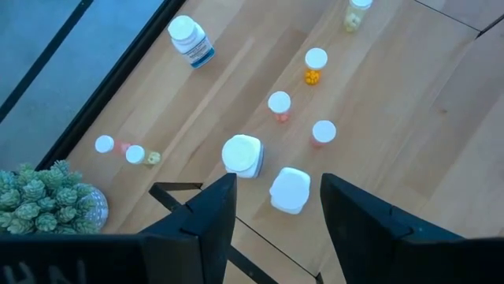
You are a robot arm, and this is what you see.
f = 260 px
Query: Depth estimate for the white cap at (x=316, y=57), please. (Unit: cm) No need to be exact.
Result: I'd say 31 centimeters.
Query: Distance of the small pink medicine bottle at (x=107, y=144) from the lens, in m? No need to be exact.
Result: That's 0.38 meters.
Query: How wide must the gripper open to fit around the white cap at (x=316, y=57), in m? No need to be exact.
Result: I'd estimate 0.03 meters.
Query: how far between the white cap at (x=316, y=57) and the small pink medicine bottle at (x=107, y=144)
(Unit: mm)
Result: Estimated: 325 millimeters.
